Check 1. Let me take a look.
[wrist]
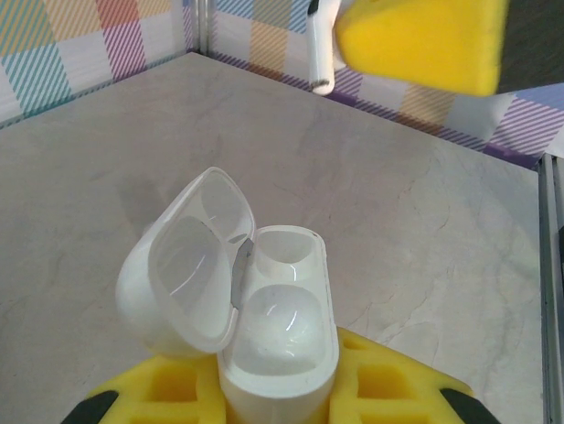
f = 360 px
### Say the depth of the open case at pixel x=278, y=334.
Looks like 2.6 in.

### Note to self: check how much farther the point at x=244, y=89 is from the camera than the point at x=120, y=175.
The gap is 8.9 in.

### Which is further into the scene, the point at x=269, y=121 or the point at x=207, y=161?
The point at x=269, y=121 is further.

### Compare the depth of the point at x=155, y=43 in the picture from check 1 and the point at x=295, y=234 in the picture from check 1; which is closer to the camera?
The point at x=295, y=234 in the picture from check 1, it seems.

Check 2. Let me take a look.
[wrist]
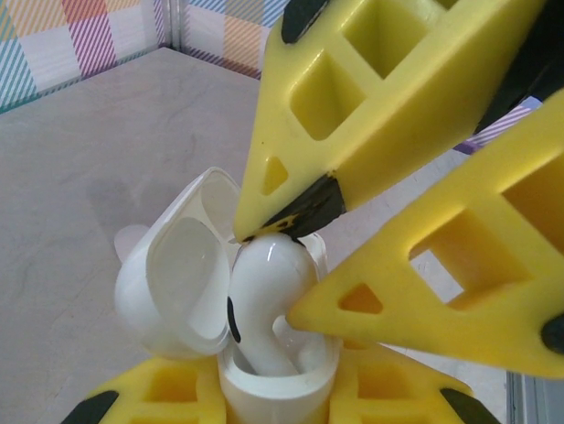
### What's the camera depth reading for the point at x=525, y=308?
Looks like 1.6 in.

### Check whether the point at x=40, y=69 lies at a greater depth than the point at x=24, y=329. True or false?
True.

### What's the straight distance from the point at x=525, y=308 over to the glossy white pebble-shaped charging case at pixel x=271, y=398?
My estimate is 1.4 in.

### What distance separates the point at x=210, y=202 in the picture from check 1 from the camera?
3.3 in or so.

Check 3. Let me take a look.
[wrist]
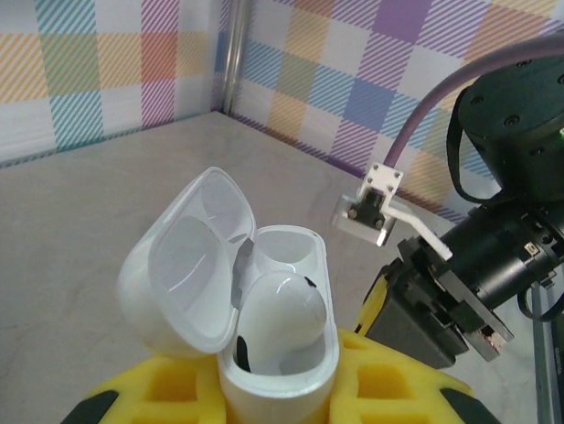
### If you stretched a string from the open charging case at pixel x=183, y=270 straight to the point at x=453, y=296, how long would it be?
Just about 7.4 in.

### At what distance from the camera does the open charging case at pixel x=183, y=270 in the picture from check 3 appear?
Around 2.4 in.

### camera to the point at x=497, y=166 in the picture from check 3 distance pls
Approximately 7.5 in.

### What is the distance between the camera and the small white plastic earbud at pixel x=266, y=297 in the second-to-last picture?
Looks like 2.3 in.

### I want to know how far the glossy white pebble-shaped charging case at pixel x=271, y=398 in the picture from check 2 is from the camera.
It's about 2.0 in away.

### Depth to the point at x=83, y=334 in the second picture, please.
11.8 in from the camera.

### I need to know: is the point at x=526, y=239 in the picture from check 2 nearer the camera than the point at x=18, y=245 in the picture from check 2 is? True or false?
True.

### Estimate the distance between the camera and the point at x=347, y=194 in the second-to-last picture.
Approximately 2.6 in.

